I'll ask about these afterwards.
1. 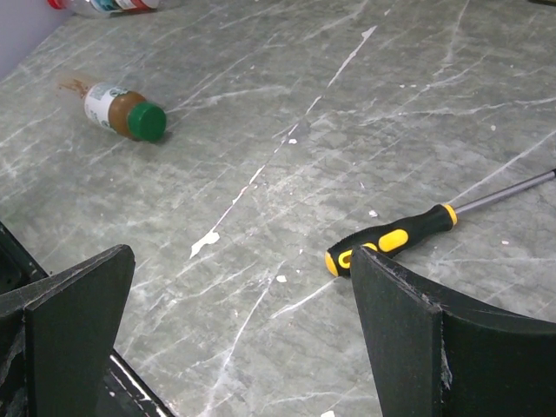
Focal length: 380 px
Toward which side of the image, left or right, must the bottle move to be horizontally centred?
right
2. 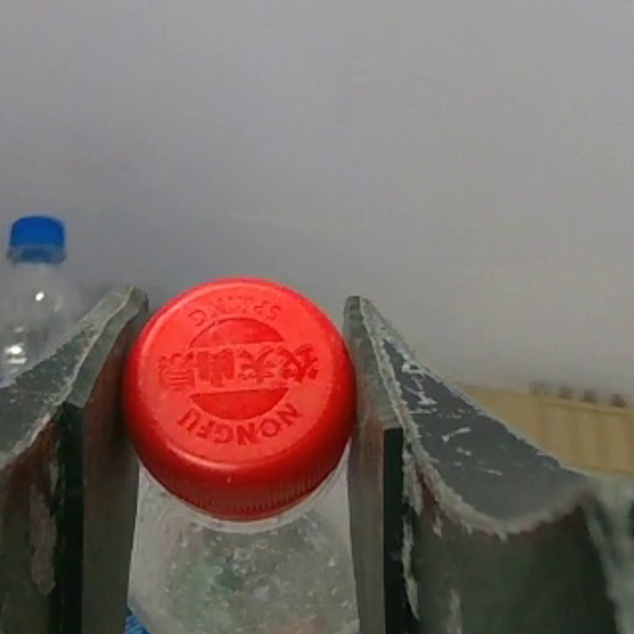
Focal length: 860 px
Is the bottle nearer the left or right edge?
left
